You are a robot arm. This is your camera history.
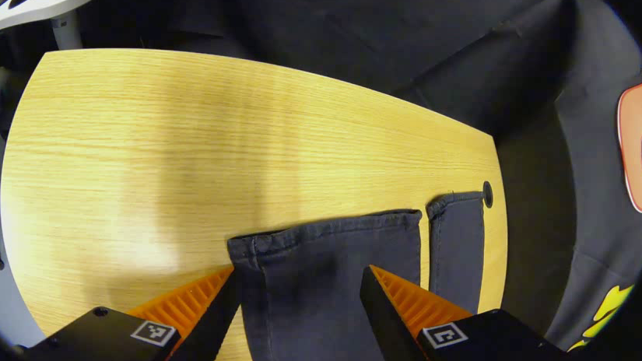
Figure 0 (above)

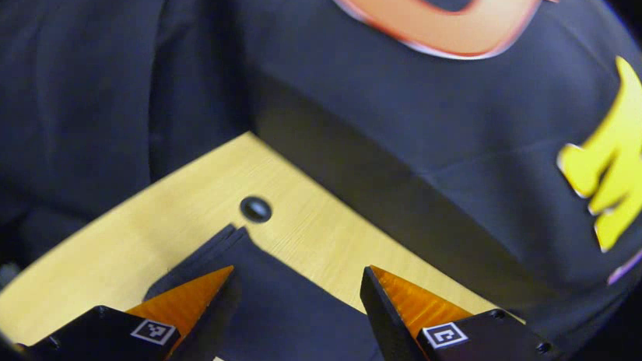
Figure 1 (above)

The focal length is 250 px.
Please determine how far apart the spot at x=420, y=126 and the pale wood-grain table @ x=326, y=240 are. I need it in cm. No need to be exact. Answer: ~25 cm.
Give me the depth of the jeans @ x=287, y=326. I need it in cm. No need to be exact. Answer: ~26 cm.
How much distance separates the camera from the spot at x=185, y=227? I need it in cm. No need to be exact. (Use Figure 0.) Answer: ~14 cm.
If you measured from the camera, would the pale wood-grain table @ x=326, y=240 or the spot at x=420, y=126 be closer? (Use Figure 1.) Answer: The spot at x=420, y=126.
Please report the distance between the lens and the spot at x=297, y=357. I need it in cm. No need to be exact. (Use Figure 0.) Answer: ~15 cm.
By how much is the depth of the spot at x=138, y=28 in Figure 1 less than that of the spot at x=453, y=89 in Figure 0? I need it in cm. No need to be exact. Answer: 23 cm.
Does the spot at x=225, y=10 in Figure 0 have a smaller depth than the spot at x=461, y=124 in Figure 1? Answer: No.
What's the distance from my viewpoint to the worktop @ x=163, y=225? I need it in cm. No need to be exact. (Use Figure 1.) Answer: ~28 cm.
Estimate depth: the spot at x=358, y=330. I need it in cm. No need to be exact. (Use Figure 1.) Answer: ~30 cm.
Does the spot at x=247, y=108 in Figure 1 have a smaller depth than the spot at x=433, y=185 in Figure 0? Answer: No.
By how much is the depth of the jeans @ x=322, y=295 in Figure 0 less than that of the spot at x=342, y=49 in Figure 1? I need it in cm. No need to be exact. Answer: 10 cm.
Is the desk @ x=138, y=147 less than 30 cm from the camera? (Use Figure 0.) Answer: Yes.
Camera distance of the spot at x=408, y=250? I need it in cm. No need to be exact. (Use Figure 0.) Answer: ~24 cm.
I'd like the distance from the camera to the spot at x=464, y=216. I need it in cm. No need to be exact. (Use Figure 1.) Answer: ~33 cm.
